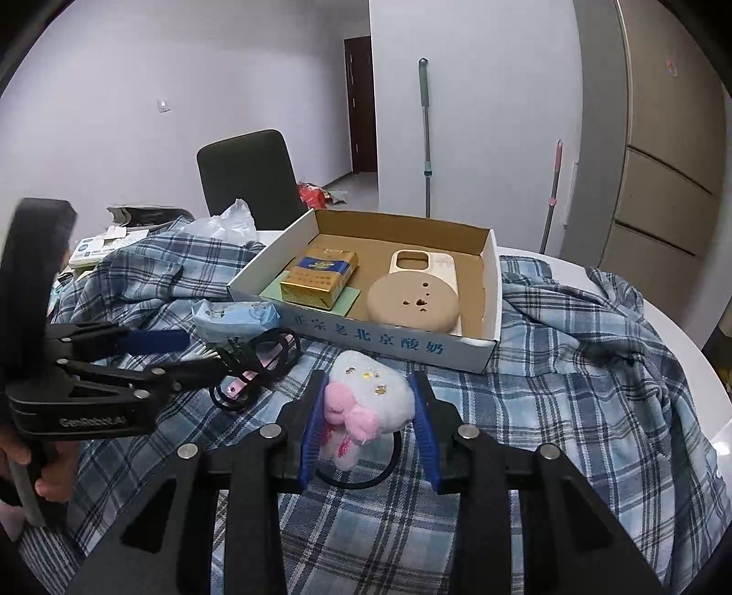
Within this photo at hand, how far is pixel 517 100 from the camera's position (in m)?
0.81

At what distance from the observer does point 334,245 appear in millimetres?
362

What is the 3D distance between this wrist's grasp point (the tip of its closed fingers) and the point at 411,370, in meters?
0.09

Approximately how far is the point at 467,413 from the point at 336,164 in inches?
148.63

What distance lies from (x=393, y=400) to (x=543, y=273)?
0.32 metres

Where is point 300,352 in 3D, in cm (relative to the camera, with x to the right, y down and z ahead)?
(-5.1, 3.7, 21.9)

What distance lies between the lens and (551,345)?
21.3 centimetres

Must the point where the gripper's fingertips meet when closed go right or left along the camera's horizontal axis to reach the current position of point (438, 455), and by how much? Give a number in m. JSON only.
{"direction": "right", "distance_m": 0.019}

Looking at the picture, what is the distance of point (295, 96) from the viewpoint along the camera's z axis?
221.5 cm

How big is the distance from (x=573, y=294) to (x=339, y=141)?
12.503 feet

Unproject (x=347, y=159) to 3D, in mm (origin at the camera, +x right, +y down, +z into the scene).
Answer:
(-238, -2091, 3636)

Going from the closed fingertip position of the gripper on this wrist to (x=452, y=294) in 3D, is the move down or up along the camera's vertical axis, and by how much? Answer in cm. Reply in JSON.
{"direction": "up", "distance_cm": 4.7}

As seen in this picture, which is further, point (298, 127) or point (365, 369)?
point (298, 127)

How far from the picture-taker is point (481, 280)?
291 mm

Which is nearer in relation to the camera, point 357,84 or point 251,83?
point 251,83

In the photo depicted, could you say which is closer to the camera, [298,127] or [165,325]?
[165,325]

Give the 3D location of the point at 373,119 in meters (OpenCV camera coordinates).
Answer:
(0.123, -2.552, 3.251)

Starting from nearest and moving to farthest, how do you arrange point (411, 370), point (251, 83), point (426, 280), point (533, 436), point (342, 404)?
point (342, 404) → point (533, 436) → point (411, 370) → point (426, 280) → point (251, 83)

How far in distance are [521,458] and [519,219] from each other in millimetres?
1349

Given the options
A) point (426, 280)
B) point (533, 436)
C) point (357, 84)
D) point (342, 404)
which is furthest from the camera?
point (357, 84)

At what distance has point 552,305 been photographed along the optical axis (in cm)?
23.2

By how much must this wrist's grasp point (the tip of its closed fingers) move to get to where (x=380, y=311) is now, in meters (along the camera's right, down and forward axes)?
(0.012, -0.032, 0.093)

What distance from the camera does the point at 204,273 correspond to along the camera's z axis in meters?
0.29

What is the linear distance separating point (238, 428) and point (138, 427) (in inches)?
3.82

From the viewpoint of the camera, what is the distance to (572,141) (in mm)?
808

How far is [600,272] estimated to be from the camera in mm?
287

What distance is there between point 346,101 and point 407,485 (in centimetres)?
421.3
